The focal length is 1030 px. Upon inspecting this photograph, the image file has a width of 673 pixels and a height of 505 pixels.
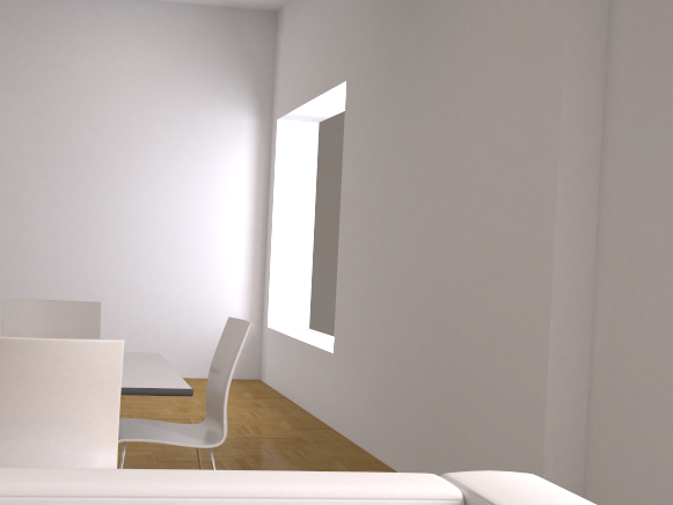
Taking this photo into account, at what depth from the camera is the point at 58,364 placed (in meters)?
3.04

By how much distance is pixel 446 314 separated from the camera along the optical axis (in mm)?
5277

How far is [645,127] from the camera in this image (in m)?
3.95

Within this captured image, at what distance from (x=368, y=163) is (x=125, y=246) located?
11.5ft

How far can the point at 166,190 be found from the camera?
9499mm

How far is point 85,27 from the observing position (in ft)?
30.5

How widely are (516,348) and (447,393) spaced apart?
0.81m

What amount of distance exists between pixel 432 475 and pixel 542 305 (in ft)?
8.62

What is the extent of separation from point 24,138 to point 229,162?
6.23ft

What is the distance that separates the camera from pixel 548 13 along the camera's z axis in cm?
436

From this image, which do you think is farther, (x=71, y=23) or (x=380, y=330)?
(x=71, y=23)

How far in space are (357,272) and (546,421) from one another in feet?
9.09

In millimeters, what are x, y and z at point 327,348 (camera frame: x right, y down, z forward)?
(-71, 716, 7700)

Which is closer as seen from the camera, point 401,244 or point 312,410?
point 401,244

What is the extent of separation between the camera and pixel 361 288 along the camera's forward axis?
22.0ft

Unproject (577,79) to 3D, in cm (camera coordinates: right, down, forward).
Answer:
(96, -69, 422)

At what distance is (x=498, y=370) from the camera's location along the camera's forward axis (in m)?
4.65

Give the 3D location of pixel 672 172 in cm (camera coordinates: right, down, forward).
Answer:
(119, -29, 377)

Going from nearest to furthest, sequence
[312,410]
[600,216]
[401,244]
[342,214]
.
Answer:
1. [600,216]
2. [401,244]
3. [342,214]
4. [312,410]

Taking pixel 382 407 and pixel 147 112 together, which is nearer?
pixel 382 407

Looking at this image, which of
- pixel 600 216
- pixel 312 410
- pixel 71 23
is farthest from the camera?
pixel 71 23

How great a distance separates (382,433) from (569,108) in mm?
2637

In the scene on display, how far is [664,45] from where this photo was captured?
3.86m
